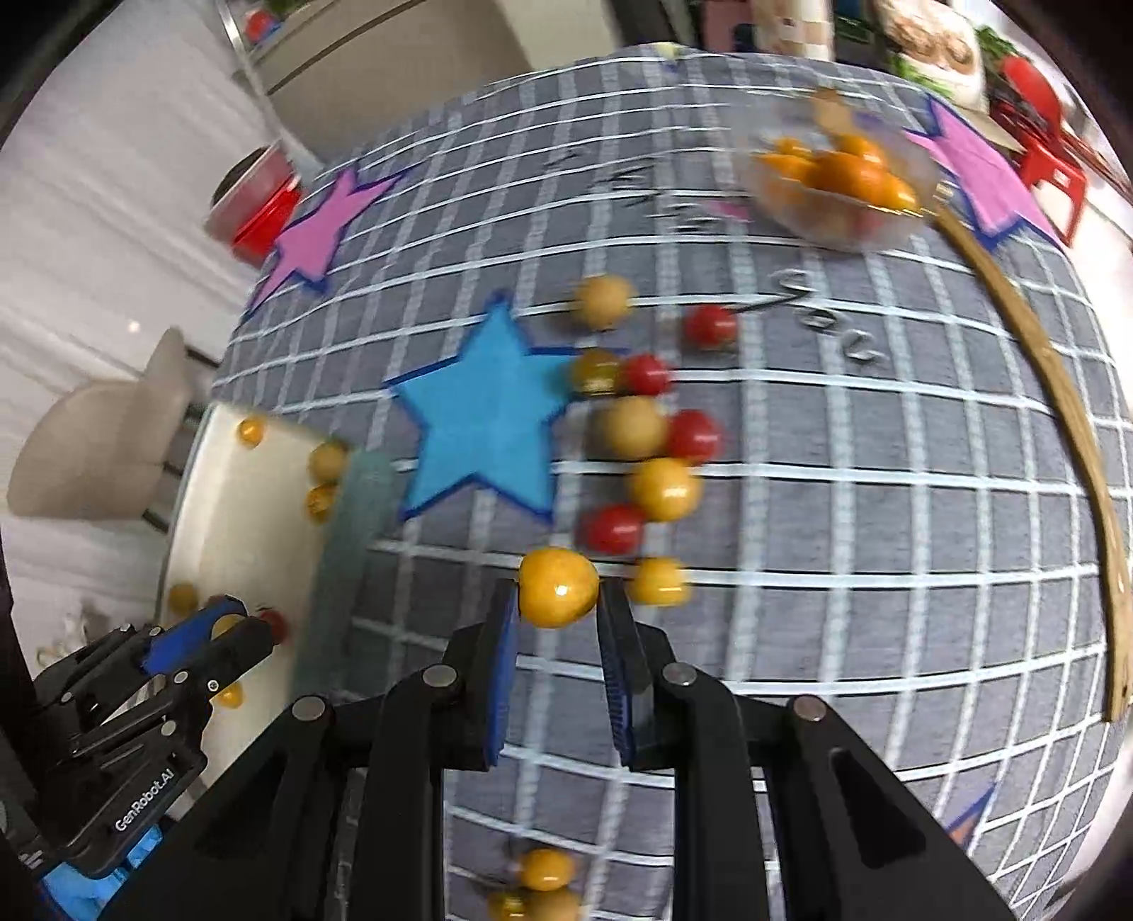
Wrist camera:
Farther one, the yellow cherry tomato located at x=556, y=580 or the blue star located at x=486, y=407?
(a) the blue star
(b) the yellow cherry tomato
a
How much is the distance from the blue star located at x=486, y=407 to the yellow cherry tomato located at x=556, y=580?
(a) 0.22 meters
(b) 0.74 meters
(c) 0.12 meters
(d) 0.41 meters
c
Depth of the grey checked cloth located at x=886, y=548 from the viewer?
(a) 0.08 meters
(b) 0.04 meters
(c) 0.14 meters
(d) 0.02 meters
c
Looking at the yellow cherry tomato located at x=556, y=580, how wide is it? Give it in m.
0.02 meters
